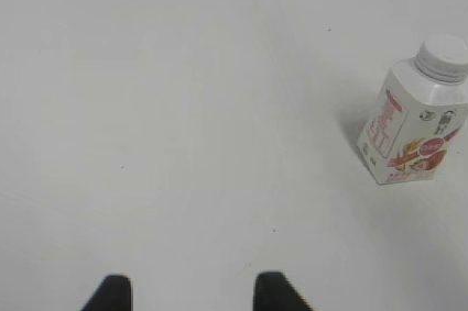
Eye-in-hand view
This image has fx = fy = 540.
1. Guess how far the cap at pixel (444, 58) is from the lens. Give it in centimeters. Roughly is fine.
It's roughly 32 centimeters from the lens.
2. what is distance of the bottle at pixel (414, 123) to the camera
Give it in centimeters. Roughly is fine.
Roughly 34 centimeters.
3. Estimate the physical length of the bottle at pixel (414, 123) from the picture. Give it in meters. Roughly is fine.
It measures roughly 0.11 meters.
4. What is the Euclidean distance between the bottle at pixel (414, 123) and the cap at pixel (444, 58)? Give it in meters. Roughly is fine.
That's roughly 0.04 meters.
